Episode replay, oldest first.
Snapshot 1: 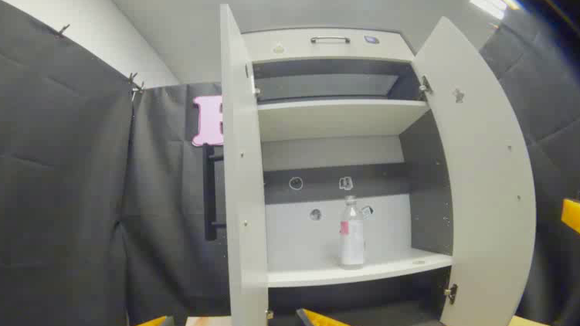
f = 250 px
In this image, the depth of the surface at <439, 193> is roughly 65.3 cm.
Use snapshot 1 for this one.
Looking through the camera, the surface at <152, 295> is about 94.3 cm away.
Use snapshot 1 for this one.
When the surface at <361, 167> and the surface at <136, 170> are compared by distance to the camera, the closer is the surface at <361, 167>.
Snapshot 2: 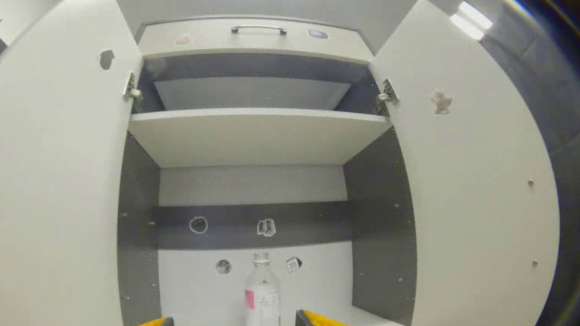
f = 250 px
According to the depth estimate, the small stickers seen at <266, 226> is 62.6 cm from the camera.
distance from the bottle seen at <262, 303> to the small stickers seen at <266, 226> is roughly 27.9 cm
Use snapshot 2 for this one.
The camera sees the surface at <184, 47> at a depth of 44.3 cm.
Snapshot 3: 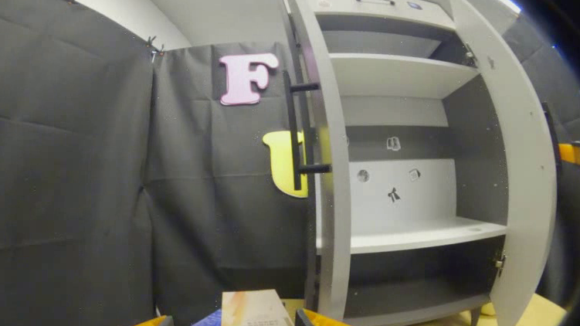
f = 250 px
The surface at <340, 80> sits 69.1 cm from the camera.
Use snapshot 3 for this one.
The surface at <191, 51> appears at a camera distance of 117.6 cm.
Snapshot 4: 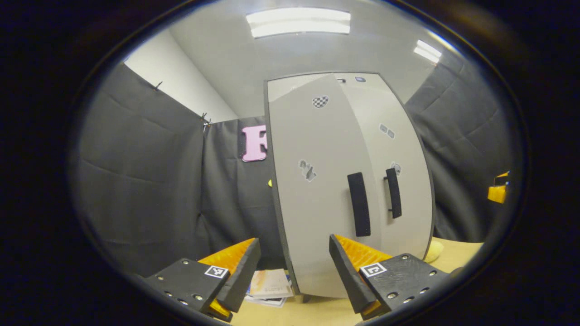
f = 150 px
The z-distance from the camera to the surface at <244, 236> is 81.3 cm.
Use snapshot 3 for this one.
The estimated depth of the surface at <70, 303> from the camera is 41.9 cm.
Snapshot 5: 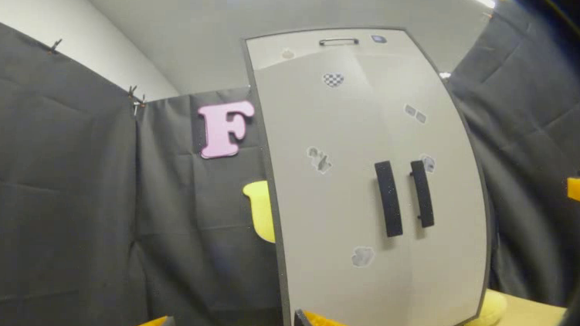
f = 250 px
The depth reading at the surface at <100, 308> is 53.7 cm.
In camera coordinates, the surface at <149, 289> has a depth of 83.7 cm.
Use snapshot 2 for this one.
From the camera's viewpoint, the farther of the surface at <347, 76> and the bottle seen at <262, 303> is the surface at <347, 76>.
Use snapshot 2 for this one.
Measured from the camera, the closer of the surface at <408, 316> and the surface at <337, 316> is the surface at <408, 316>.
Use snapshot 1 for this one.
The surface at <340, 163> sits 89.7 cm from the camera.
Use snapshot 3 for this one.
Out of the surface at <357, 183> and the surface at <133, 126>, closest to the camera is the surface at <357, 183>.
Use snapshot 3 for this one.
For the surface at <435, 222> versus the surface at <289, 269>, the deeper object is the surface at <289, 269>.
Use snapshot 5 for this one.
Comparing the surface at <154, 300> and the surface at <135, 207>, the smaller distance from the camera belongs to the surface at <154, 300>.
